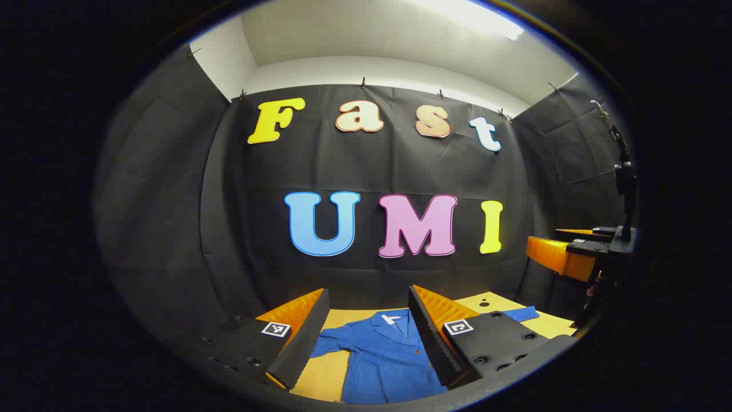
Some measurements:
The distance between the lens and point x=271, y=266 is 76.9 cm.
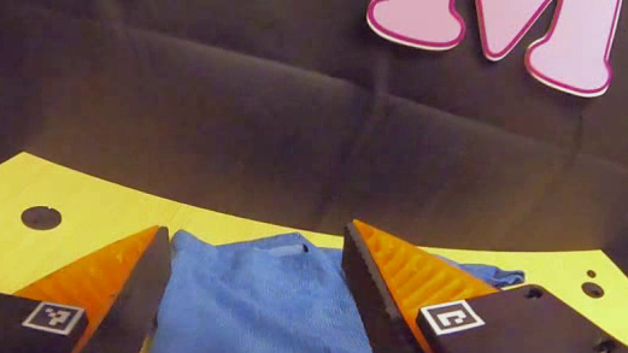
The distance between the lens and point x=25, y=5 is 36.4 cm.
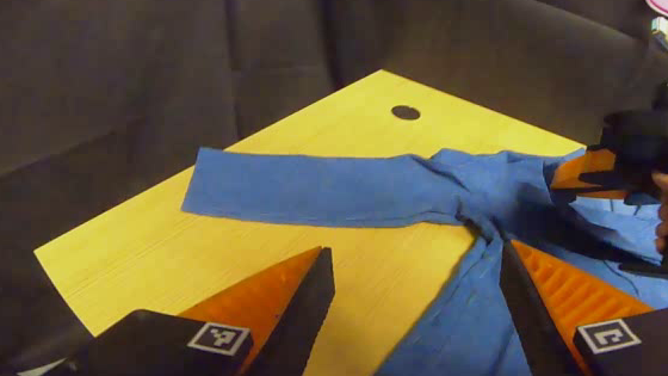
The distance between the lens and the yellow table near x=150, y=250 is 39.7 cm.
